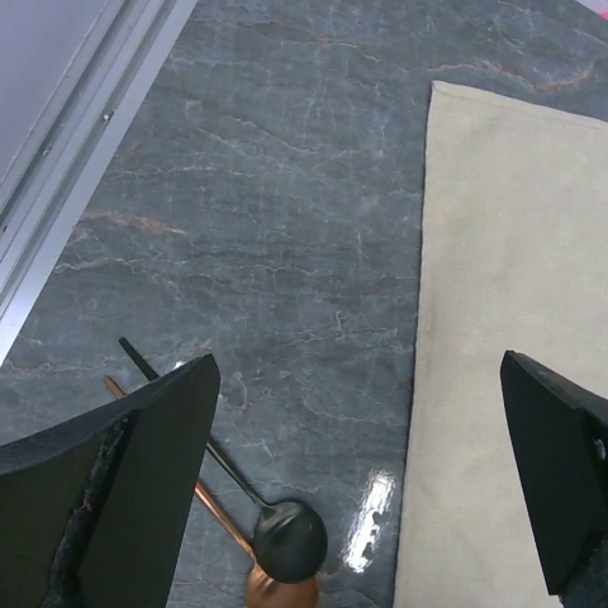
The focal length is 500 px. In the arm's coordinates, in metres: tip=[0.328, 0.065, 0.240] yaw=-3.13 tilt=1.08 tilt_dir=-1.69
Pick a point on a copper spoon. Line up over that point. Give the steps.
Copper spoon: at (262, 585)
Where the gripper would land: (286, 386)
Error right in the image: about -0.014 m
Error up in the image: about -0.134 m
Image right, in the arm's axes = (cos(yaw), sin(yaw)) = (cos(-3.13), sin(-3.13)) = (-1.000, -0.012)
Image up, in the arm's axes = (-sin(yaw), cos(yaw)) = (0.012, -1.000)
Move = error right * image right + error up * image up = -0.014 * (-1.000, -0.012) + (-0.134) * (0.012, -1.000) = (0.012, 0.134) m
Goal = tip + move = (0.328, 0.065) + (0.012, 0.134) = (0.340, 0.199) m
Distance to move = sqrt(0.012^2 + 0.134^2) = 0.135 m
Lined up already (within 0.02 m)? 0.135 >= 0.02, so no
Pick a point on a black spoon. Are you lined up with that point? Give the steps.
Black spoon: at (290, 541)
Where the gripper would land: (286, 386)
Error right in the image: about 0.004 m
Error up in the image: about -0.105 m
Image right, in the arm's axes = (cos(yaw), sin(yaw)) = (cos(-3.13), sin(-3.13)) = (-1.000, -0.012)
Image up, in the arm's axes = (-sin(yaw), cos(yaw)) = (0.012, -1.000)
Move = error right * image right + error up * image up = 0.004 * (-1.000, -0.012) + (-0.105) * (0.012, -1.000) = (-0.005, 0.105) m
Goal = tip + move = (0.328, 0.065) + (-0.005, 0.105) = (0.323, 0.170) m
Distance to move = sqrt((-0.005)^2 + 0.105^2) = 0.105 m
Lined up (within 0.02 m)? 0.105 >= 0.02, so no
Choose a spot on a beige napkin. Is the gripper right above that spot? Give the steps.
Beige napkin: at (592, 246)
Where the gripper would land: (286, 386)
Error right in the image: about 0.273 m
Error up in the image: about 0.127 m
Image right, in the arm's axes = (cos(yaw), sin(yaw)) = (cos(-3.13), sin(-3.13)) = (-1.000, -0.012)
Image up, in the arm's axes = (-sin(yaw), cos(yaw)) = (0.012, -1.000)
Move = error right * image right + error up * image up = 0.273 * (-1.000, -0.012) + 0.127 * (0.012, -1.000) = (-0.271, -0.130) m
Goal = tip + move = (0.328, 0.065) + (-0.271, -0.130) = (0.057, -0.065) m
Distance to move = sqrt((-0.271)^2 + (-0.130)^2) = 0.301 m
Lined up (within 0.02 m)? 0.301 >= 0.02, so no
